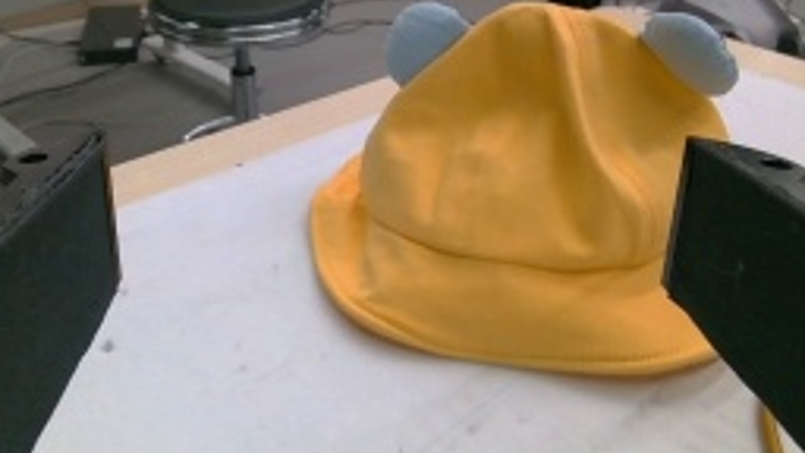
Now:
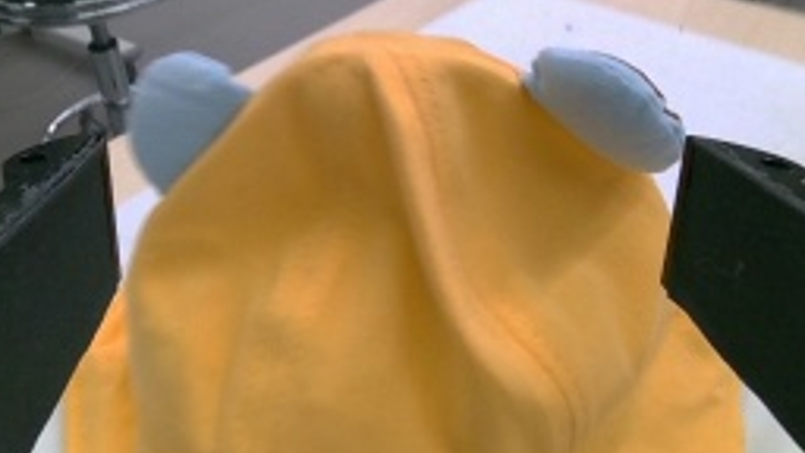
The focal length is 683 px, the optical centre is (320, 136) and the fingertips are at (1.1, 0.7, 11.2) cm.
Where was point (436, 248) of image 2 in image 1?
[581, 116]
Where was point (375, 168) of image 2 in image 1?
[545, 73]
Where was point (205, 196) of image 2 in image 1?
[433, 86]
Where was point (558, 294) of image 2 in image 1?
[649, 160]
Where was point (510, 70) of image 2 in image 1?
[631, 28]
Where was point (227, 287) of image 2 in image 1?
[439, 140]
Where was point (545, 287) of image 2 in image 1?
[642, 156]
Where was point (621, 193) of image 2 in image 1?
[694, 116]
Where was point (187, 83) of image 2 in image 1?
[432, 16]
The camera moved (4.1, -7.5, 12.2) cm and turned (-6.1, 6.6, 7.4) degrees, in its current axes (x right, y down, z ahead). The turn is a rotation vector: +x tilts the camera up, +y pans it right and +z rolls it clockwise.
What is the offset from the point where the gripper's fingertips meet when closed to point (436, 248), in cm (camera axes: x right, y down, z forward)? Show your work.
In image 1: (581, 116)
Lens distortion: small
Corrected for the turn = (581, 116) rotated by (6.1, -6.6, -7.4) degrees = (488, 17)
Disparity in y = 17 − 248 = -231 px
Pixels from centre = 17 − 136 = -119 px
Depth = (focal length × move down − pixels from centre × move ahead) / disparity = (683 × (-7.5) − (-119) × 12.2) / (-231) = (-5122.5 − (-1451.8)) / (-231) = -3670.7 / (-231) = 15.9 cm
Right of the camera = (x − centre x) × depth / focal length = (436 − 320) × 15.9 / 683 = 2.7 cm
Down from the camera = (y − centre y) × depth / focal length = (248 − 136) × 15.9 / 683 = 2.6 cm
Offset = (right, down, depth) − fingertips = (2.7, 2.6, 15.9) − (1.1, 0.7, 11.2) = (1.6, 1.9, 4.7) cm
If I closed now, would that point be between the fingertips? no
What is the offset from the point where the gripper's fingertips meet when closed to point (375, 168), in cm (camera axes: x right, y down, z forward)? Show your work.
In image 1: (545, 73)
Lens distortion: small
Corrected for the turn = (545, 73) rotated by (6.1, -6.6, -7.4) degrees = (449, -22)
Disparity in y = -22 − 168 = -190 px
Pixels from centre = -22 − 136 = -158 px
Depth = (focal length × move down − pixels from centre × move ahead) / disparity = (683 × (-7.5) − (-158) × 12.2) / (-190) = (-5122.5 − (-1927.6)) / (-190) = -3194.9 / (-190) = 16.8 cm
Right of the camera = (x − centre x) × depth / focal length = (375 − 320) × 16.8 / 683 = 1.4 cm
Down from the camera = (y − centre y) × depth / focal length = (168 − 136) × 16.8 / 683 = 0.8 cm
Offset = (right, down, depth) − fingertips = (1.4, 0.8, 16.8) − (1.1, 0.7, 11.2) = (0.3, 0.1, 5.6) cm
If I closed now, would that point be between the fingertips? no
